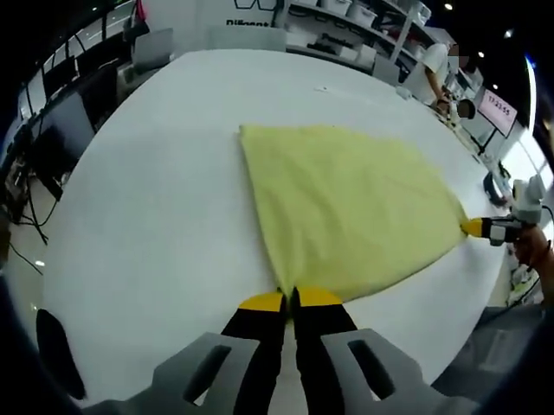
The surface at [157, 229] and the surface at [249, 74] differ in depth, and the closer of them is the surface at [157, 229].
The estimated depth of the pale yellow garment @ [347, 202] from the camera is 16.1 centimeters.
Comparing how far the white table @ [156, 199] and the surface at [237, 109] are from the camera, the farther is the surface at [237, 109].
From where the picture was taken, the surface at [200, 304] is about 10.5 centimeters away.
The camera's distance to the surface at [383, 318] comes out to 11.8 centimeters.
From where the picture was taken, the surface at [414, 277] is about 14.2 centimeters away.
